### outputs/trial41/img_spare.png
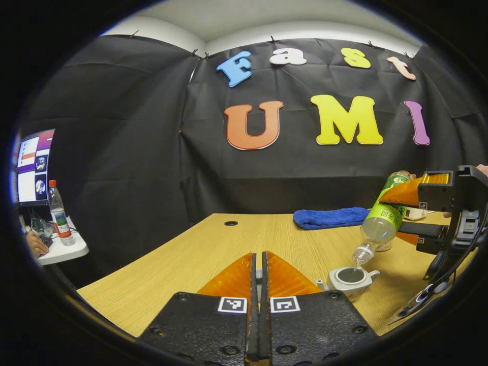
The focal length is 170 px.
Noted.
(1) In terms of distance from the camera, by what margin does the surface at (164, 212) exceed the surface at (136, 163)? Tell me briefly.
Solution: Roughly 4.6 inches farther from the camera.
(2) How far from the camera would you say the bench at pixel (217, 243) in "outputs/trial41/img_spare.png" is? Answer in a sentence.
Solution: The depth is 17.2 inches.
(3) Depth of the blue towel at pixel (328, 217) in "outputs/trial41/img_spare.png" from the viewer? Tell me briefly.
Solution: Somewhere near 20.6 inches.
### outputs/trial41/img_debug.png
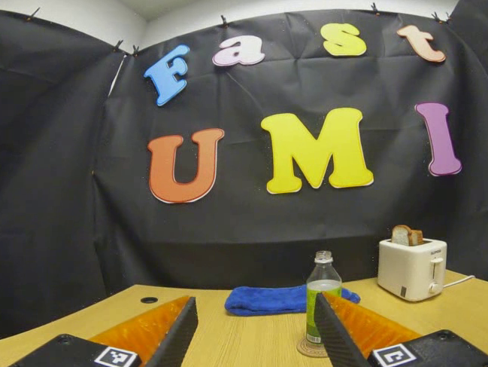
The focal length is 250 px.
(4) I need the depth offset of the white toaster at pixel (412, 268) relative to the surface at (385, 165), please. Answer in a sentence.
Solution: That's about -10.0 inches.
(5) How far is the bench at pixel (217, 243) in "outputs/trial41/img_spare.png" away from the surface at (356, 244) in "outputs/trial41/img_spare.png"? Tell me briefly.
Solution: roughly 15.5 inches
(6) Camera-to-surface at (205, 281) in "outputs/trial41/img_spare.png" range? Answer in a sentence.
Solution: The surface at (205, 281) in "outputs/trial41/img_spare.png" sits about 9.9 inches away.
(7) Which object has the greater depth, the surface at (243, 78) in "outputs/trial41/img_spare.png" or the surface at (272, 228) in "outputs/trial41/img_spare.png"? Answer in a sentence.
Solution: My answer is the surface at (243, 78) in "outputs/trial41/img_spare.png".
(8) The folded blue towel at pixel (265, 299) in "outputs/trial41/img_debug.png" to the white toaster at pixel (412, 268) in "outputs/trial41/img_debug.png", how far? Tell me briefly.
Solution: Straight line: 14.7 inches.
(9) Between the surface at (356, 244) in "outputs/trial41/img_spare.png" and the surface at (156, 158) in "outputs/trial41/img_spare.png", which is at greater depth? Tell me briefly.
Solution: the surface at (156, 158) in "outputs/trial41/img_spare.png"
